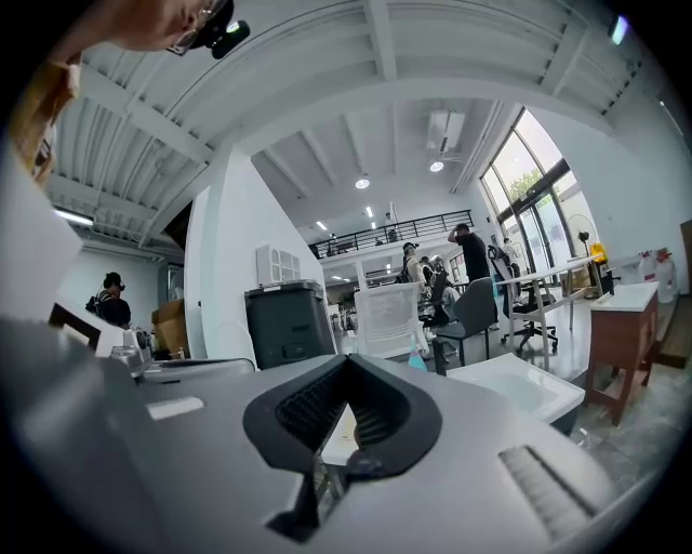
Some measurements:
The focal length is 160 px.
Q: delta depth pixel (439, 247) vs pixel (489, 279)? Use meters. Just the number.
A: 4.38
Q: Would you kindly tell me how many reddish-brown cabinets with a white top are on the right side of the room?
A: Just one.
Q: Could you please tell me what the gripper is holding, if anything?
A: The gripper does not appear to be holding anything.
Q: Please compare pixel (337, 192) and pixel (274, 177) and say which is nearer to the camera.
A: pixel (274, 177)
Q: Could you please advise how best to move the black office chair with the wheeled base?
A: Roll it slowly, keeping clear of people.
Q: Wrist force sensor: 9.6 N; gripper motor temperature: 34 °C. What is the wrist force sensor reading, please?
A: 9.6 N
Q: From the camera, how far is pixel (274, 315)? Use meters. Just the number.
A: 1.07
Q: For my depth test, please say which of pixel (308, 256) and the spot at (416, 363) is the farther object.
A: pixel (308, 256)
